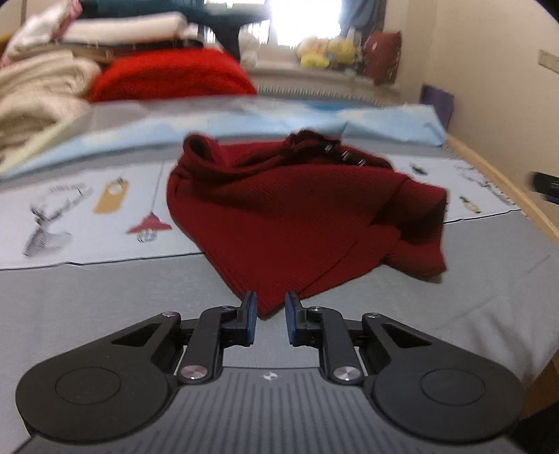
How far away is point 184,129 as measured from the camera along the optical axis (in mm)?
693

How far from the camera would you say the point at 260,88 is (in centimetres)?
118.8

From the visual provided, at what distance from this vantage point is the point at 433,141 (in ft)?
2.755

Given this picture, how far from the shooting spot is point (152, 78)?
0.634m

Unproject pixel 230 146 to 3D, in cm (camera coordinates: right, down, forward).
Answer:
(-7.9, -16.6, 46.9)

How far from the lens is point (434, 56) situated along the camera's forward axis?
1.088 metres

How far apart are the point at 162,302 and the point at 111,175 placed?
1.280 feet

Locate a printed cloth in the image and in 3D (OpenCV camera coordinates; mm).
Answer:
(70, 217), at (-389, -33, 391)

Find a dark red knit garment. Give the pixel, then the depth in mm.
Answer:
(297, 217), 388 mm

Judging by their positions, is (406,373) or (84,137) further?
(84,137)

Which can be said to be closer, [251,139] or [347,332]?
[347,332]

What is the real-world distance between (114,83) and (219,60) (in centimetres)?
35.6

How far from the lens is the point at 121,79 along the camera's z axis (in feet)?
1.965

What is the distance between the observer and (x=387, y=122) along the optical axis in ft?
2.756

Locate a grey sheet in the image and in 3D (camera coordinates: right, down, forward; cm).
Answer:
(105, 307), at (-21.0, 9.3, 27.0)

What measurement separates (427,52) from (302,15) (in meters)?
1.109

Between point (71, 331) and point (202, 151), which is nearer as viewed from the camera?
point (71, 331)

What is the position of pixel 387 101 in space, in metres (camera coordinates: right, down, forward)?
(0.704, -0.809, 1.337)

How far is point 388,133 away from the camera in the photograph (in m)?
0.801

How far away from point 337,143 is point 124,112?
2.173ft
